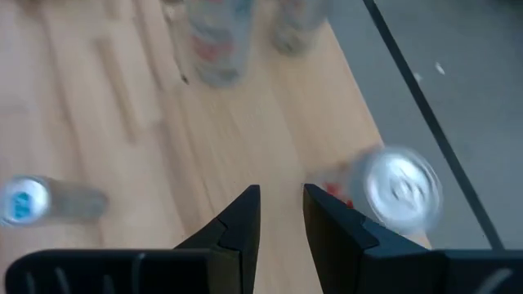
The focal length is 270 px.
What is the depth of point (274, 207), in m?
0.282
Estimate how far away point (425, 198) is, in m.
0.176
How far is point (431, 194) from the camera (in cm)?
17.8
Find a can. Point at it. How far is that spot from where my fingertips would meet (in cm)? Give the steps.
Where the fingertips would meet: at (285, 194), depth ≈ 10.9 cm
Can: at (41, 200), depth ≈ 26.5 cm
Ahead = object depth − fingertip depth = 26.5 − 10.9 = 15.6 cm
Right of the fingertips ≈ -23.0 cm
Down from the fingertips ≈ 3.3 cm
Total distance = √(ahead² + right² + down²) = √(15.6² + (-23.0)² + 3.3²) = 28.0 cm
